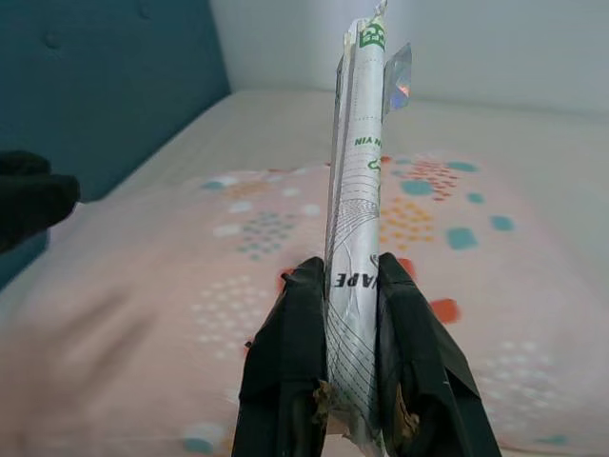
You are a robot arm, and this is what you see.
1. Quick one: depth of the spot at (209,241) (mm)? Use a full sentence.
Along the camera's viewing axis, the spot at (209,241) is 357 millimetres out.
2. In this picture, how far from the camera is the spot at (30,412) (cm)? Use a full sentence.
The spot at (30,412) sits 30.2 centimetres from the camera.
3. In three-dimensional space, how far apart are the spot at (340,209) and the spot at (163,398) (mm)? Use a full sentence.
As the crow flies, the spot at (340,209) to the spot at (163,398) is 267 millimetres.
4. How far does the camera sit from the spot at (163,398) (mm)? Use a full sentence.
The camera sees the spot at (163,398) at a depth of 297 millimetres.
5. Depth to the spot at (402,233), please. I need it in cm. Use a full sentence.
From where the picture was taken, the spot at (402,233) is about 33.9 centimetres away.
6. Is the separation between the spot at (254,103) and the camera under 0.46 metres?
No
